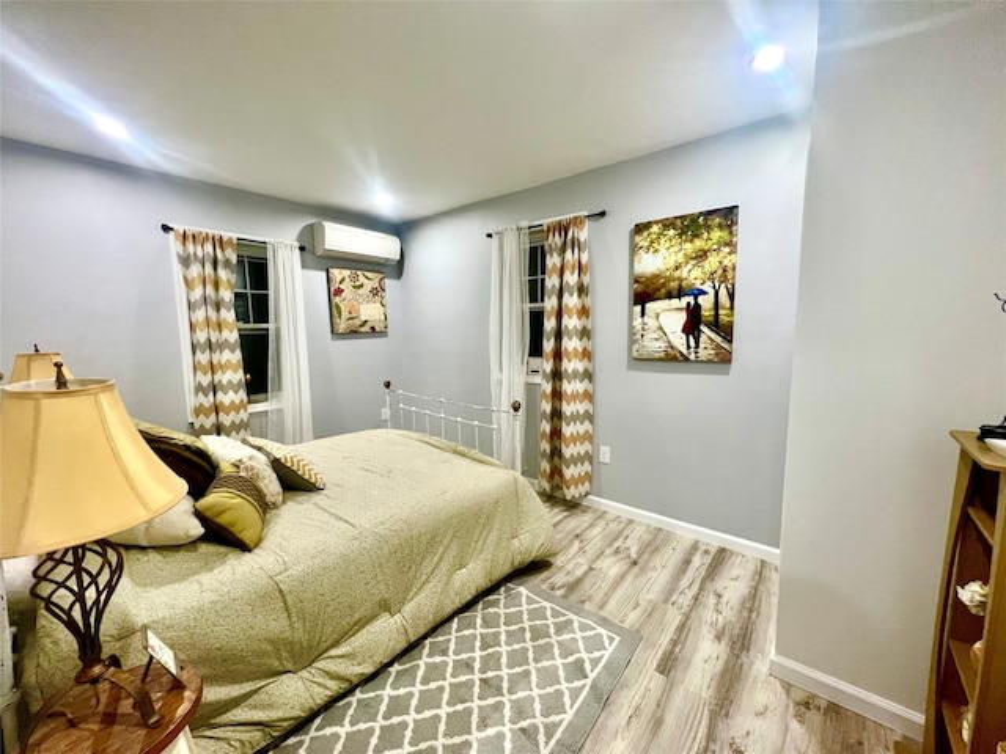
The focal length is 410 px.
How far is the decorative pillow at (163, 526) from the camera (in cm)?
140.3
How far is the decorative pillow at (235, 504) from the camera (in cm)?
145.6
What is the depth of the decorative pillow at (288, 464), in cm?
193.3
